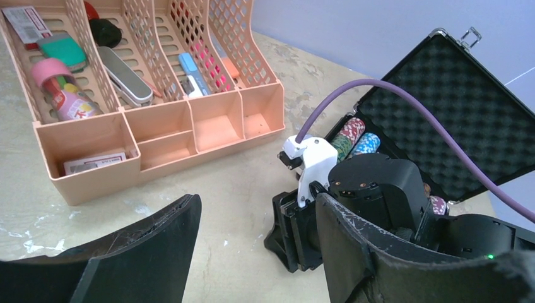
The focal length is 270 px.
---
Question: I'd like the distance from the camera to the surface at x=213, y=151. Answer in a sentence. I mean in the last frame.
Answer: That's 398 mm.

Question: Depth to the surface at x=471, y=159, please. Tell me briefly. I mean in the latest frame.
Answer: Looks like 514 mm.

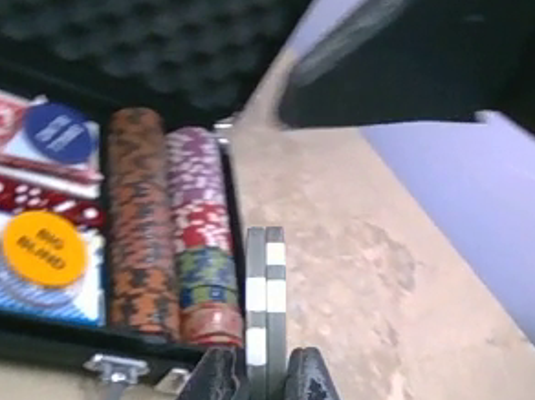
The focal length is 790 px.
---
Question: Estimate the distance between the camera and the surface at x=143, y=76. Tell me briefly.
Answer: About 569 mm from the camera.

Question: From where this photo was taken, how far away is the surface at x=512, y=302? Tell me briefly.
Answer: 784 mm, roughly.

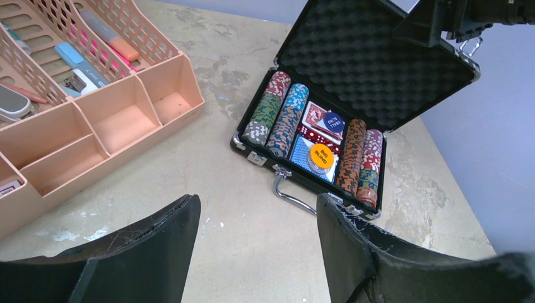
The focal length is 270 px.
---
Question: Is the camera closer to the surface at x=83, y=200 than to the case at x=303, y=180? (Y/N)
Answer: Y

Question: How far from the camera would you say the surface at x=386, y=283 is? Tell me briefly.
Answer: Estimated at 61 mm.

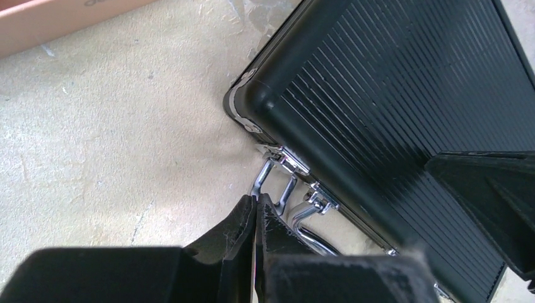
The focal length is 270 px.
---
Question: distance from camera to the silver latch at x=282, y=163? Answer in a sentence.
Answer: The camera is 165 mm from the silver latch at x=282, y=163.

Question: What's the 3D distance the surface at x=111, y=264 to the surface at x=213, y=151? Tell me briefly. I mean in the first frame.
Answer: About 336 mm, straight-line.

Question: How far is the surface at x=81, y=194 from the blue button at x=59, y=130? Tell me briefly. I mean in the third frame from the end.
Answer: Just about 44 mm.

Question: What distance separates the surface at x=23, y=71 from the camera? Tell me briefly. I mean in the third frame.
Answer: Depth: 348 mm.

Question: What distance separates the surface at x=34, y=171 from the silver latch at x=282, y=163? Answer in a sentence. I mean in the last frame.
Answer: I'd say 140 mm.

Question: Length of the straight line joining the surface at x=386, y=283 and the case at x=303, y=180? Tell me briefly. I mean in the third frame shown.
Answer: About 399 mm.

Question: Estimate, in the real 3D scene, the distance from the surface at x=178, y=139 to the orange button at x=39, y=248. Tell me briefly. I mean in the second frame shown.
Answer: Around 155 mm, point to point.

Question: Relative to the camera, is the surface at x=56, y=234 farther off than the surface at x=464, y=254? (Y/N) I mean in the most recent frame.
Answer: N

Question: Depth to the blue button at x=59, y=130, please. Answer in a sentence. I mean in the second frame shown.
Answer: I'd estimate 510 mm.

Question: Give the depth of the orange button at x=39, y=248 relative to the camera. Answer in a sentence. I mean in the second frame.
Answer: The depth is 442 mm.

